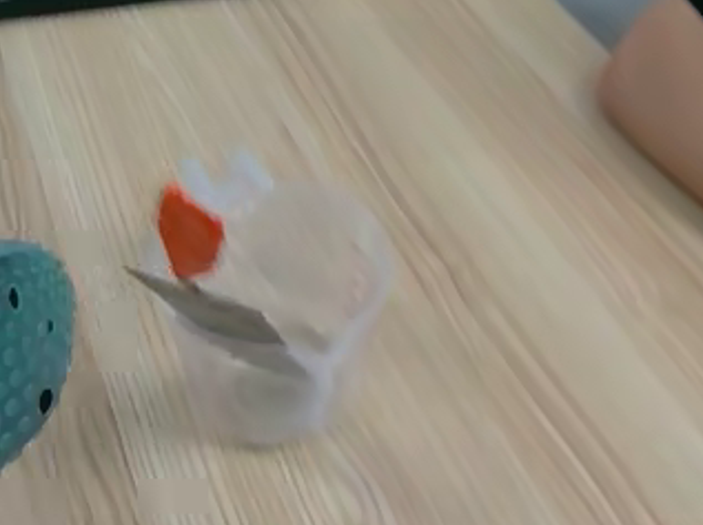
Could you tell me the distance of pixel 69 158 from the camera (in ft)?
1.708

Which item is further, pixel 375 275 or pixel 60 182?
pixel 60 182

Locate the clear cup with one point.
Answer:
(282, 322)

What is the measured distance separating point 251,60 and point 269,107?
0.168 feet

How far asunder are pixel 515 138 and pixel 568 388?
0.194 meters

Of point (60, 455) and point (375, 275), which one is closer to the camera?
point (60, 455)

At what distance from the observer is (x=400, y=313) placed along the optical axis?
1.473 feet

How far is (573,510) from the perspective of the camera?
0.373 metres

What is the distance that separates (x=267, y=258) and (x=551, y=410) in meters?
0.154

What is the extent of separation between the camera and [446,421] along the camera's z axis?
1.327 feet

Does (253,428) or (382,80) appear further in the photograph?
(382,80)

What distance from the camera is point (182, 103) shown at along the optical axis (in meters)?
0.559

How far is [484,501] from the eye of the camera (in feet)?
1.237

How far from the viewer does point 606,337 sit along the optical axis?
0.440 metres

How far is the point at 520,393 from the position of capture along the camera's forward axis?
0.416m

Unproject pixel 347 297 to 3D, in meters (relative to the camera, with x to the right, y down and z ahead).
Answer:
(-0.001, 0.018, 0.449)

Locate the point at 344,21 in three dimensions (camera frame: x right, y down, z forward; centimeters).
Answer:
(-0.4, -17.3, 63.1)

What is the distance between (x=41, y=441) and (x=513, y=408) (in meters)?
0.208
